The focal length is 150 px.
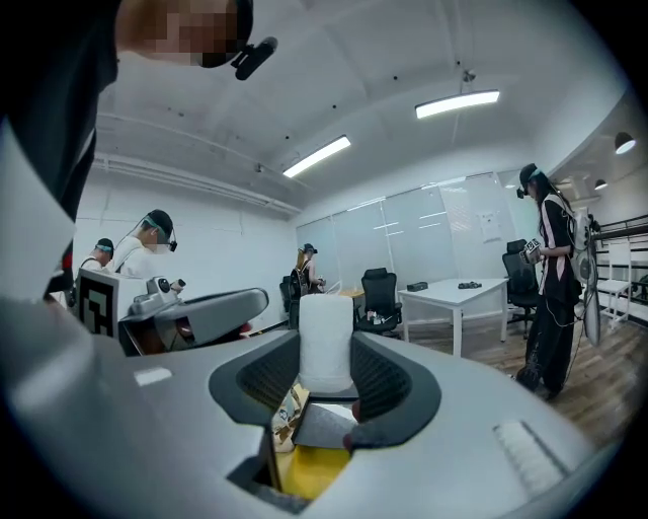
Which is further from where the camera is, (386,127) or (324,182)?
(324,182)

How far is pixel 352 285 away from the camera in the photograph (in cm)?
287.1

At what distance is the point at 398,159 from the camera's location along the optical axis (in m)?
2.37

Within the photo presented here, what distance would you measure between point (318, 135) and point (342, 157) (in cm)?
91.4

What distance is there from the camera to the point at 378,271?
2.00 metres

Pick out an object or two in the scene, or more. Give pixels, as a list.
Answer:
- white cylinder (328, 344)

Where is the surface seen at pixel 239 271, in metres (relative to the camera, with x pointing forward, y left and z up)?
(2.605, 1.618, -0.275)

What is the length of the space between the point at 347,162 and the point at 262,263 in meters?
2.79

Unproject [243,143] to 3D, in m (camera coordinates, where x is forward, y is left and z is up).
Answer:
(2.248, 1.543, 2.101)

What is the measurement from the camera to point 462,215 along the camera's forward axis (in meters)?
1.84

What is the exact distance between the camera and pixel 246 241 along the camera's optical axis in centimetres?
282.0

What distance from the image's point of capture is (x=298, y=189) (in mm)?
3634

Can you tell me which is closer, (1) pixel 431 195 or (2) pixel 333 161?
(1) pixel 431 195

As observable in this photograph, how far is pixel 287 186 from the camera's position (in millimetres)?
3322

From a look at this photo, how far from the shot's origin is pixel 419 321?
7.189ft

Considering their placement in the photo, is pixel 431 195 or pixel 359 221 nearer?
pixel 431 195

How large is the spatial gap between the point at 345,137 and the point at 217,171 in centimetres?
239.4

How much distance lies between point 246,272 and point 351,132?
3.22m
